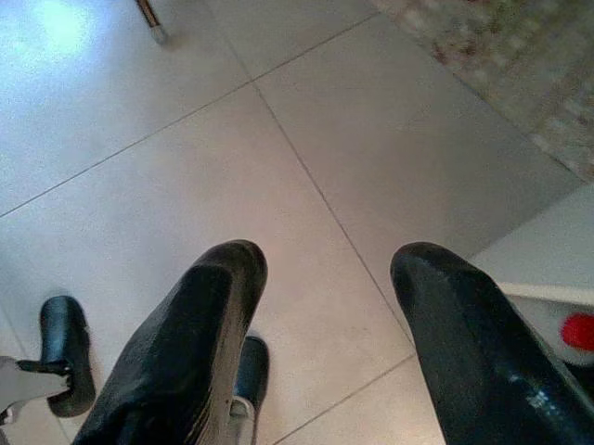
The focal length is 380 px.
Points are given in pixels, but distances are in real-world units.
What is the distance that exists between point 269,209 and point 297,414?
1.179 ft

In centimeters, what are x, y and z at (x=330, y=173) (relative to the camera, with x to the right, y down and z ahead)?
(6.3, -8.6, 69.9)

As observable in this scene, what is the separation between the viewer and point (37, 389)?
1.770 ft

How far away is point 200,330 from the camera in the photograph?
0.060m

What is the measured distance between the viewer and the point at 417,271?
8.8 centimetres

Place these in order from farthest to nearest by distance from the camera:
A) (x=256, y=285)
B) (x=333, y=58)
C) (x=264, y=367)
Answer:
(x=333, y=58)
(x=264, y=367)
(x=256, y=285)

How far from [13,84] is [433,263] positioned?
2.846 feet

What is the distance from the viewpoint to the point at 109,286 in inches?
25.72

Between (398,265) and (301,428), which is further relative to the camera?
(301,428)

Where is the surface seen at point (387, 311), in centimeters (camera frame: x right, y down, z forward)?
(16.3, 16.3, 67.5)

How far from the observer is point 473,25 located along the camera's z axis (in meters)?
0.748

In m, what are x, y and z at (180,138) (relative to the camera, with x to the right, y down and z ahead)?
(-0.215, -0.151, 0.693)

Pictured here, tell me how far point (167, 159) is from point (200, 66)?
7.56 inches

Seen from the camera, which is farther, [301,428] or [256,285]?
[301,428]

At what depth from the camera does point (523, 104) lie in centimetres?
73.7

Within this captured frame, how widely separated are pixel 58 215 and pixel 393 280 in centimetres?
72.1

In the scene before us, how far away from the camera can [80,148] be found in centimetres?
68.4

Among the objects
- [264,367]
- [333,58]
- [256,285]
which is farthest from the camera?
[333,58]

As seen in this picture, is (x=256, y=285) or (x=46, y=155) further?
(x=46, y=155)

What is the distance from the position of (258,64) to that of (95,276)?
490mm

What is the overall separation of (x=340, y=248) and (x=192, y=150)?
1.067 ft

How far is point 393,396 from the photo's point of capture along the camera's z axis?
0.660 metres

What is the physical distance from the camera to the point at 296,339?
66.0 cm
